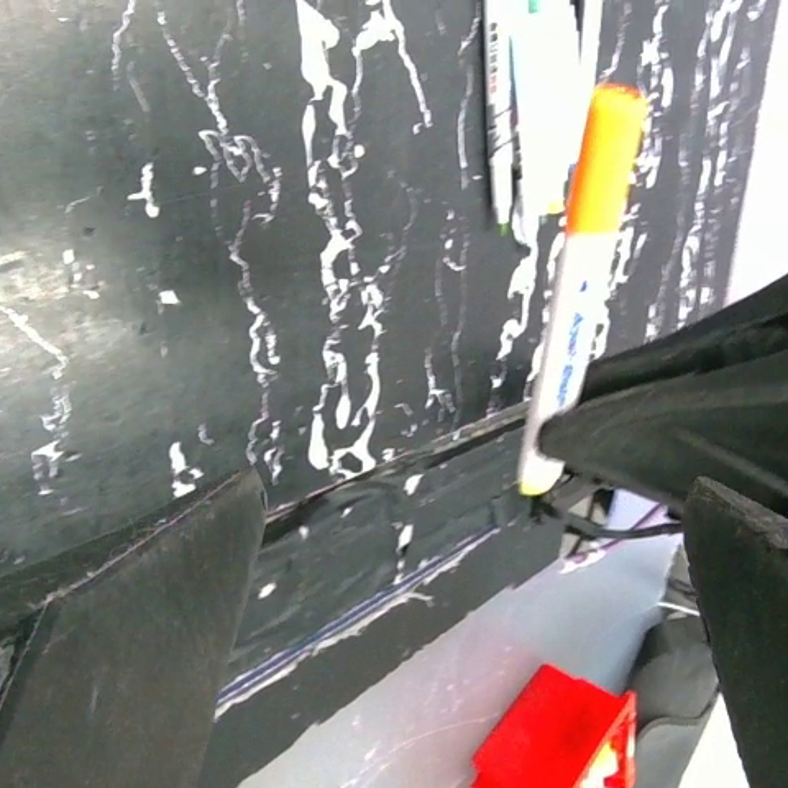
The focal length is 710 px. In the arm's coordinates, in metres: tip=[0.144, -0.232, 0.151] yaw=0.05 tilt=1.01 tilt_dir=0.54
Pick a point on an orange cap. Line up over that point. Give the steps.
Orange cap: at (619, 107)
Spot straight below the gripper: (112, 343)
Offset right in the picture ≈ 0.043 m
Offset up in the picture ≈ 0.073 m
Picture right, in the arm's axes = (cos(yaw), sin(yaw)) = (cos(0.05), sin(0.05)) = (0.999, 0.050)
Picture up, in the arm's axes = (-sin(yaw), cos(yaw)) = (-0.050, 0.999)
Move = offset right · picture right + offset up · picture up = 0.043 · (0.999, 0.050) + 0.073 · (-0.050, 0.999) = (0.039, 0.075) m
New position = tip + move = (0.144, -0.232) + (0.039, 0.075) = (0.183, -0.157) m
Distance to move = √(0.039² + 0.075²) = 0.085 m
Already lined up (within 0.02 m)? 0.085 ≥ 0.02, so no
